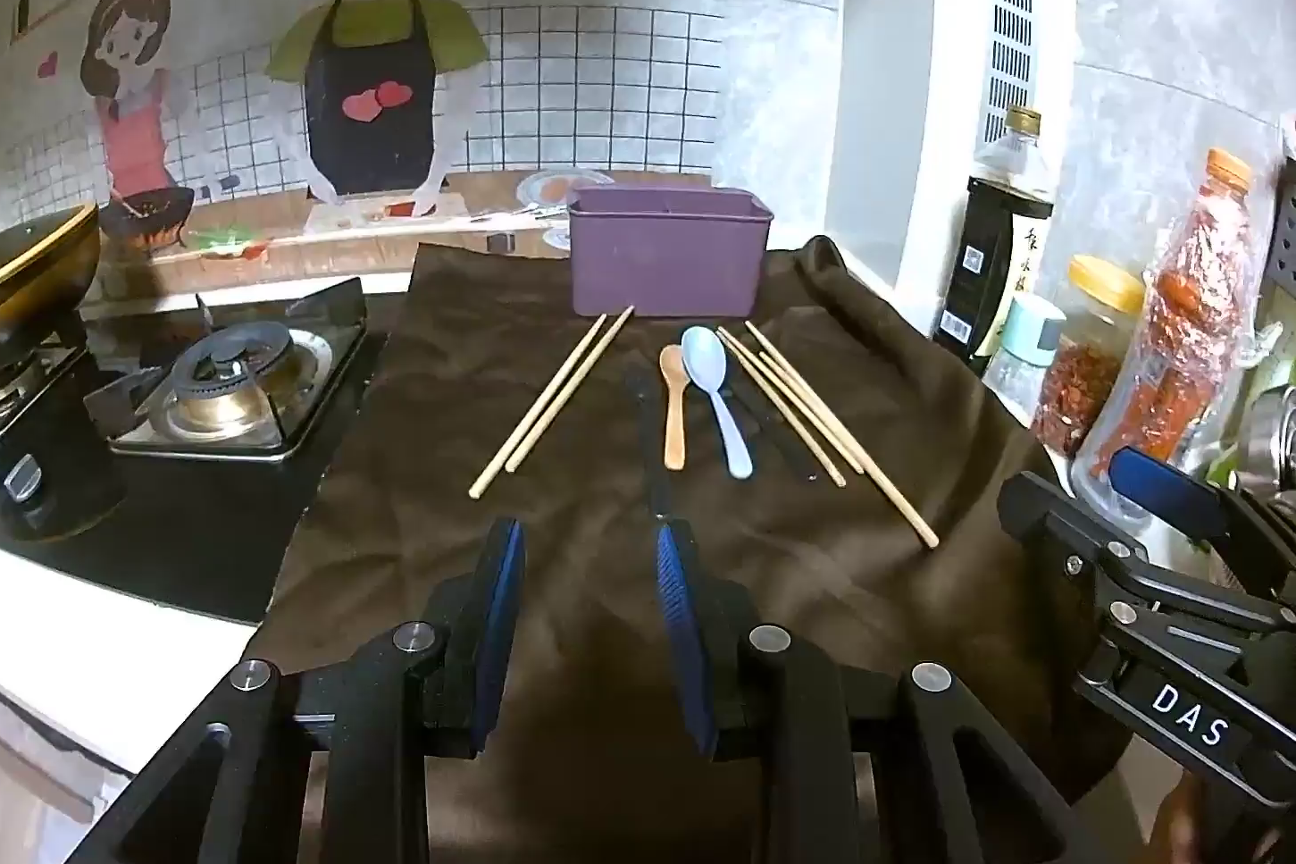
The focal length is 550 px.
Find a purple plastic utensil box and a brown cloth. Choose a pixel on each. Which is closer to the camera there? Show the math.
Purple plastic utensil box: at (662, 250), depth ~ 48.2 cm
Brown cloth: at (587, 815), depth ~ 16.2 cm
Comparison: 16.2 < 48.2
Closer to the camera: brown cloth
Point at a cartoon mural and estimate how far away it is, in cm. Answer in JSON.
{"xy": [369, 56], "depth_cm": 50.6}
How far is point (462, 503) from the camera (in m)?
0.310
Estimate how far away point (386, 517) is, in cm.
29.1
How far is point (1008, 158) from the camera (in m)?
0.387
